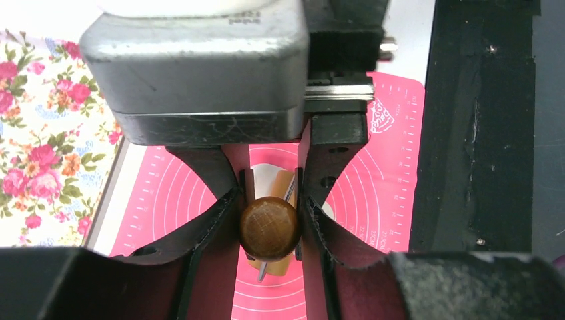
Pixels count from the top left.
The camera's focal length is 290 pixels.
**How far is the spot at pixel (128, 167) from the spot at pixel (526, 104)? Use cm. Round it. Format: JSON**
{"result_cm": 47}

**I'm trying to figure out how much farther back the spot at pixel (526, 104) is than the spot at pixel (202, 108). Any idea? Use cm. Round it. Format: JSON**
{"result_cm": 29}

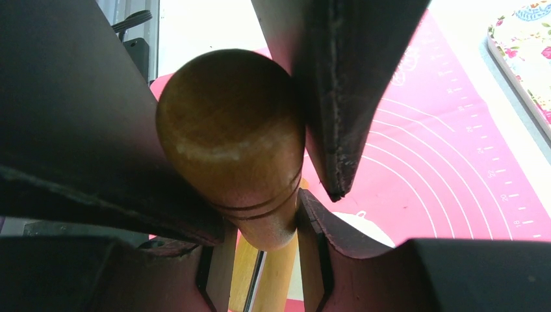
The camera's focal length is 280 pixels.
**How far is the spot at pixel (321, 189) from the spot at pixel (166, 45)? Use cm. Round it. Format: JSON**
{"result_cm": 25}

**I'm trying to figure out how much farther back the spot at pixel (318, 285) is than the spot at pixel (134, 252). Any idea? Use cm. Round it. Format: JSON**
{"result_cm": 4}

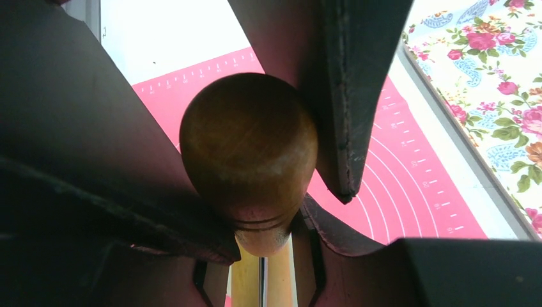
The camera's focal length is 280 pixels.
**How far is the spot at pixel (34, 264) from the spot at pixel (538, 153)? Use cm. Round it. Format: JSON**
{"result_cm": 31}

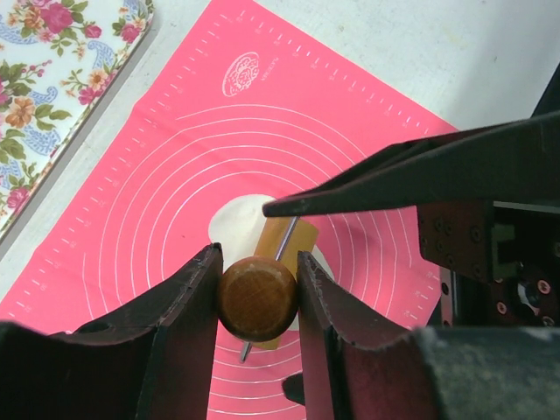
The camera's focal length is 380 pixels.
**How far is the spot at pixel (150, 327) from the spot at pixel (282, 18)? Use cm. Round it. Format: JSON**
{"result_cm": 33}

